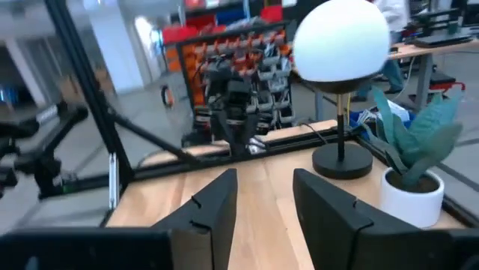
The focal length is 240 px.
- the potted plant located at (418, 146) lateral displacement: right 27.3 centimetres
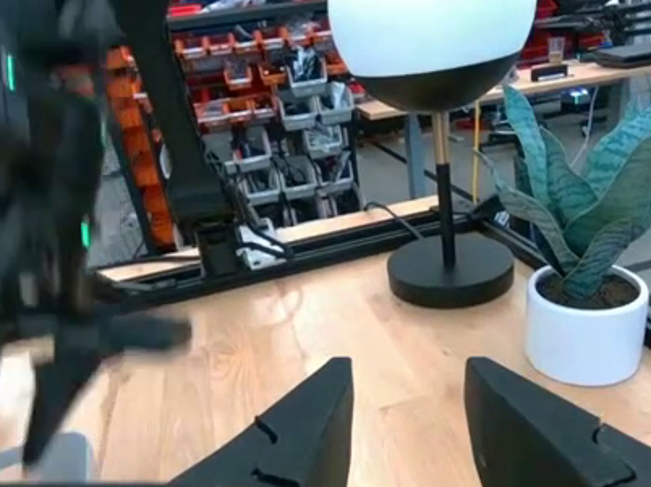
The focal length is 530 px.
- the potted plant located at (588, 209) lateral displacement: right 15.6 centimetres
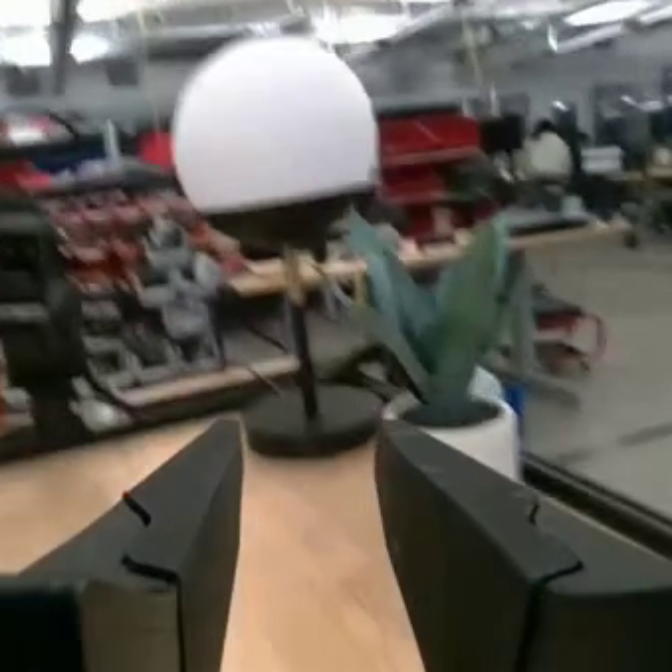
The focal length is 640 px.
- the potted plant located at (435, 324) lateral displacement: right 12.4 centimetres
